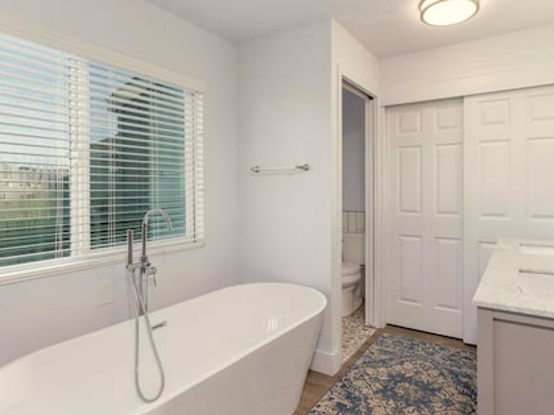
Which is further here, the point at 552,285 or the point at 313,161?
the point at 313,161

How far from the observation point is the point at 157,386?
190 cm

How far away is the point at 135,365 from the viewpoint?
1.88m

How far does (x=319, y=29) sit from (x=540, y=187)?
2.01 meters

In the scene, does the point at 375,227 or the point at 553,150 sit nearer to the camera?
the point at 553,150

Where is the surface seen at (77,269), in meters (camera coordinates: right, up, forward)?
(-1.04, -0.33, 1.95)

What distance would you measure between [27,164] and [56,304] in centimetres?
72

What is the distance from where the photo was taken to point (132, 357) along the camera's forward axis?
190 cm

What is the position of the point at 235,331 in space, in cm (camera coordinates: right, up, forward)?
(-25, -84, 234)

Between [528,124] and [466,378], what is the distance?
1902 mm

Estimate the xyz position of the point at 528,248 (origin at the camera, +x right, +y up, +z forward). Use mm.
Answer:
(1675, -273, 1965)

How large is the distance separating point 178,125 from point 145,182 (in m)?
0.48

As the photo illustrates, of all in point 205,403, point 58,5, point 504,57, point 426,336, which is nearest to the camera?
point 205,403

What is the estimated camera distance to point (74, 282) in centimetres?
195

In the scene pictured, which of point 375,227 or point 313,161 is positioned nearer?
point 313,161

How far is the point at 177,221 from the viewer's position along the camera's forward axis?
2.50 metres

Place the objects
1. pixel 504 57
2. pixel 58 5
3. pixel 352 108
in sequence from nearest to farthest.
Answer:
pixel 58 5, pixel 504 57, pixel 352 108

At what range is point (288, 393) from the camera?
1.83m

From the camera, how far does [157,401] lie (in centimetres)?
119

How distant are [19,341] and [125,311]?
486 mm

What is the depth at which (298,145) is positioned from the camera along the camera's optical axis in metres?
2.42

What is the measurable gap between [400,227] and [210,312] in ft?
5.85

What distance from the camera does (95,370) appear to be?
1778 mm
